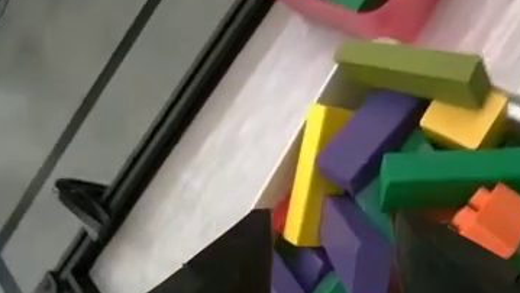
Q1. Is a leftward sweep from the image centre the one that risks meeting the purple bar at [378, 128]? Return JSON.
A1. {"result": "no"}

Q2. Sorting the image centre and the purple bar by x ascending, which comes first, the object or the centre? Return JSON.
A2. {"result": "the centre"}

